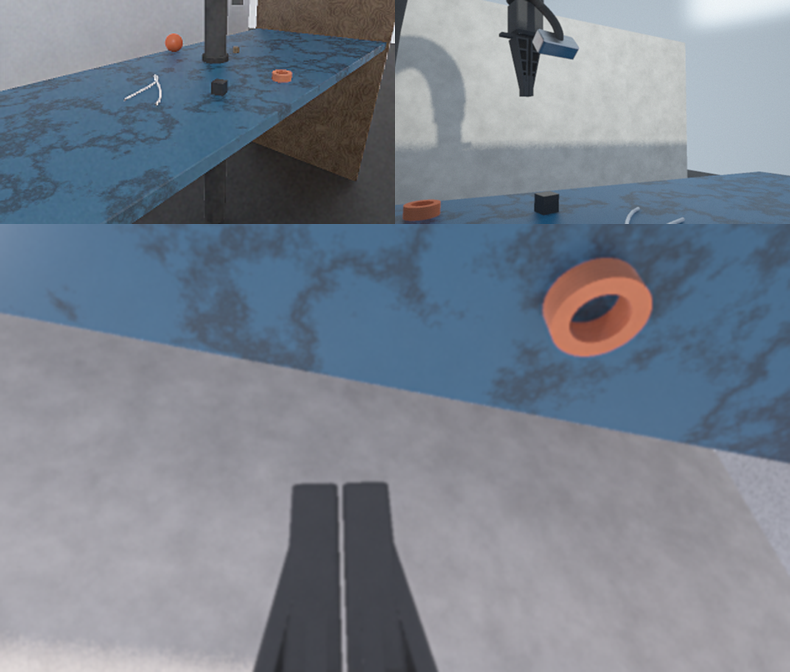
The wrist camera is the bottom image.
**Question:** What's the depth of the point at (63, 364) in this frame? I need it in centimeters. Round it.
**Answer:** 70 centimeters.

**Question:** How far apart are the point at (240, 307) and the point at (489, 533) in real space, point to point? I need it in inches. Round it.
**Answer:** It comes to 22 inches.

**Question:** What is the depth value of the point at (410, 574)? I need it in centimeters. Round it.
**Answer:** The camera is 67 centimeters from the point at (410, 574).

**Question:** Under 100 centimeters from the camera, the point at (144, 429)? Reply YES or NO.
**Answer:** YES

